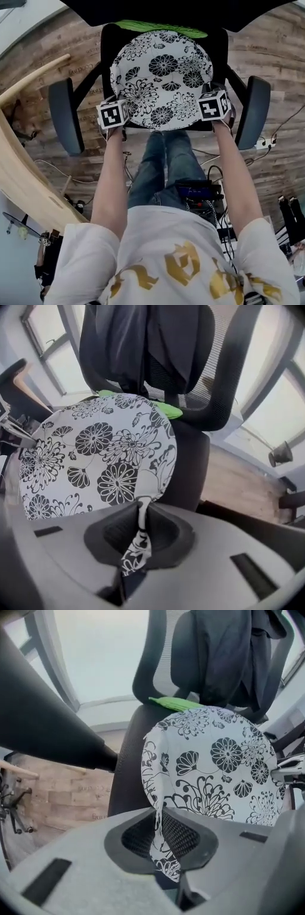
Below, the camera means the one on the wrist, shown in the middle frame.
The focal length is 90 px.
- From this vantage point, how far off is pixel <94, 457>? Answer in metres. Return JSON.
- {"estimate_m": 0.152}
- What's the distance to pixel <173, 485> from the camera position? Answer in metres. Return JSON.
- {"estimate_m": 0.144}
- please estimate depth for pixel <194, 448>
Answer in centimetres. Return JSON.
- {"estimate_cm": 18.5}
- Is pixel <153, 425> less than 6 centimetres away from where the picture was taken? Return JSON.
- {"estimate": false}
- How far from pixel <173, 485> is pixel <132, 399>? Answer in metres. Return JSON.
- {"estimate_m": 0.185}
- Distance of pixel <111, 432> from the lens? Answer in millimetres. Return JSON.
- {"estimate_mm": 173}
